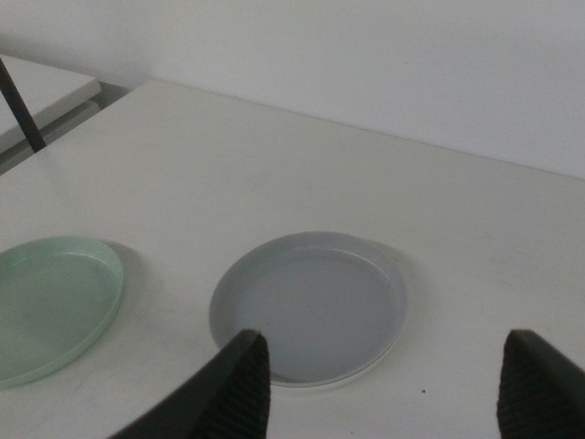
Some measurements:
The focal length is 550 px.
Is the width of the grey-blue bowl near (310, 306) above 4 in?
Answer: yes
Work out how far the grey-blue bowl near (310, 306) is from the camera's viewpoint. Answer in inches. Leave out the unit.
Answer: 21
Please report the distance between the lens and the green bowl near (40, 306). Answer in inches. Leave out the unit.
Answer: 22
